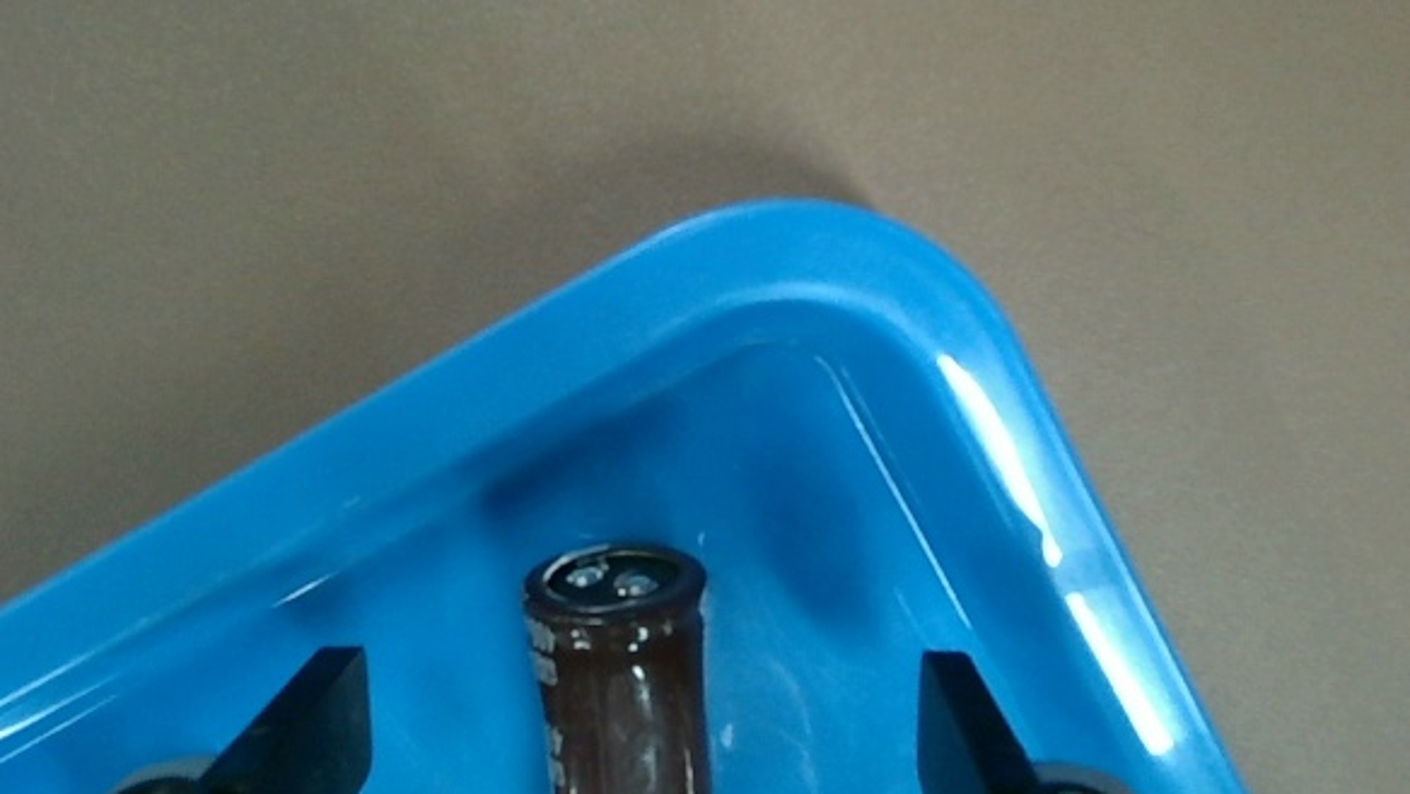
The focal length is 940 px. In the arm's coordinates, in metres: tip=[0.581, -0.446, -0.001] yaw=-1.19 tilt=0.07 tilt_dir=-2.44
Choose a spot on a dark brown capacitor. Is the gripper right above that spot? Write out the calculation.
Dark brown capacitor: pixel (621, 749)
Where the gripper would land: (644, 701)
Error right in the picture ≈ -0.002 m
Error up in the picture ≈ 0.007 m (measured parallel to the ground, though from here the point appears below the landing spot)
Picture right, in the arm's axes = (cos(yaw), sin(yaw)) = (cos(-1.19), sin(-1.19)) = (0.372, -0.928)
Picture up, in the arm's axes = (-sin(yaw), cos(yaw)) = (0.928, 0.372)
Move = error right × picture right + error up × picture up = -0.002 × (0.372, -0.928) + 0.007 × (0.928, 0.372) = (0.006, 0.004) m
Target = tip + move = (0.581, -0.446) + (0.006, 0.004) = (0.587, -0.442) m
Length of the move = √(0.006² + 0.004²) = 0.007 m
Lined up (within 0.02 m)? 0.007 < 0.02, so yes
